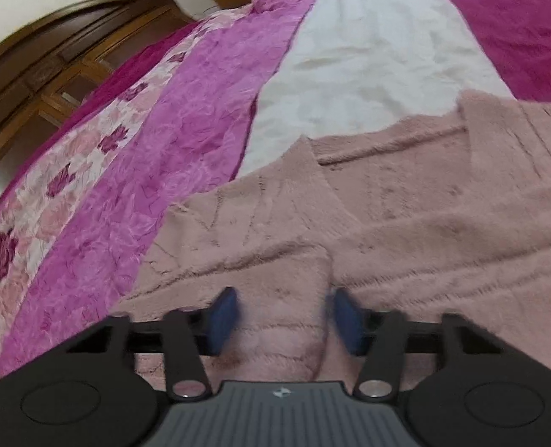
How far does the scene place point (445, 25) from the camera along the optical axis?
296 mm

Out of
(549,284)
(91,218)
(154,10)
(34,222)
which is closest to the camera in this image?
(549,284)

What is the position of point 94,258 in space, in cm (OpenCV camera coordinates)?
(-24.7, 4.8, 37.7)

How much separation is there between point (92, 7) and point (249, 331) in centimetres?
164.6

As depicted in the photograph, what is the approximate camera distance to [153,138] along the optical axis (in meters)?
0.478

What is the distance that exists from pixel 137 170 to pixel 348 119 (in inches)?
12.77

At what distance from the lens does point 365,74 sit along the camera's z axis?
0.311 meters

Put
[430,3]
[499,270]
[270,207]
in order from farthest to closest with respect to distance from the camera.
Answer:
[430,3], [270,207], [499,270]

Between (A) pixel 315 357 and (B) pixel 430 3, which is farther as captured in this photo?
(B) pixel 430 3

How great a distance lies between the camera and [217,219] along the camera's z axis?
27.8 centimetres

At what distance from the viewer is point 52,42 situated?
901 millimetres

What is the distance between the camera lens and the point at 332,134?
278 mm

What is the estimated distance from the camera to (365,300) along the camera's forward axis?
0.151 meters

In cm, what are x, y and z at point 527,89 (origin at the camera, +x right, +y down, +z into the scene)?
(21.2, -11.4, 18.4)

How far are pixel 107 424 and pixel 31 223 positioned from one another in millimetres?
693

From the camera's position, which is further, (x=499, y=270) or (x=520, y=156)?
(x=520, y=156)

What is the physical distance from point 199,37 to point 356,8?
2.164 ft

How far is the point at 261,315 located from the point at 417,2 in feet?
1.679

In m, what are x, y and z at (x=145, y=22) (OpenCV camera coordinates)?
(-0.674, -1.023, 1.273)

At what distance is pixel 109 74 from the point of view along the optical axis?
3.478 feet

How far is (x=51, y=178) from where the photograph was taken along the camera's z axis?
600mm

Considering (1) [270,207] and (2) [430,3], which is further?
(2) [430,3]

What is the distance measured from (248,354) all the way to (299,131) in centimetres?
23.1
